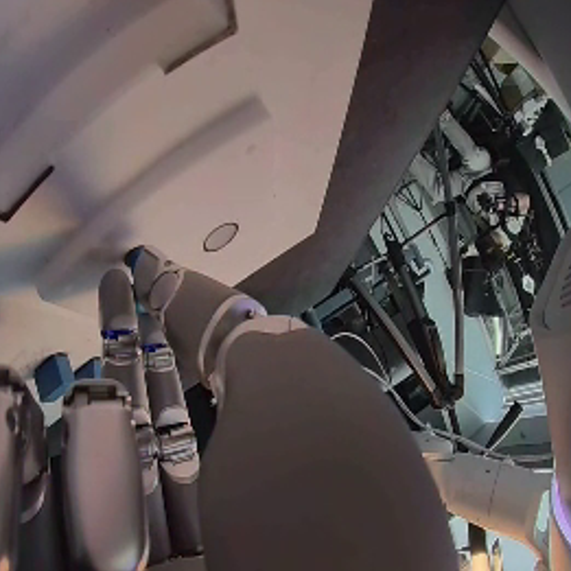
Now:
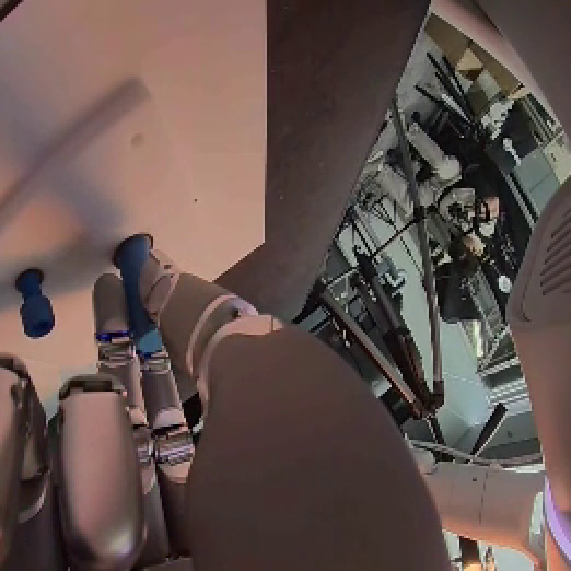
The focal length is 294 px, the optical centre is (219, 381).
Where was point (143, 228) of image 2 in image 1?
[231, 216]
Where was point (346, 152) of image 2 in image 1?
[396, 157]
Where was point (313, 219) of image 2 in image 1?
[358, 211]
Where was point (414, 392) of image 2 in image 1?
[434, 381]
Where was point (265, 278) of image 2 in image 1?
[308, 262]
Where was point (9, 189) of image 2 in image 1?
[140, 174]
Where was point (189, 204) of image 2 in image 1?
[268, 198]
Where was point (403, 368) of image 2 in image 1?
[425, 357]
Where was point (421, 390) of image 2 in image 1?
[441, 380]
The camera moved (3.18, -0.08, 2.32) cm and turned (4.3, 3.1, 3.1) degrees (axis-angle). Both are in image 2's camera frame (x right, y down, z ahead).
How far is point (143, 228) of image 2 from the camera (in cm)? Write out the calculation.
In image 1: (231, 216)
Lens distortion: too large to triangulate
Depth by eye ≈ 13.4 cm
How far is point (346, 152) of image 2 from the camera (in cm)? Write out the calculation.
In image 1: (396, 157)
Lens distortion: too large to triangulate
Depth by eye ≈ 18.9 cm
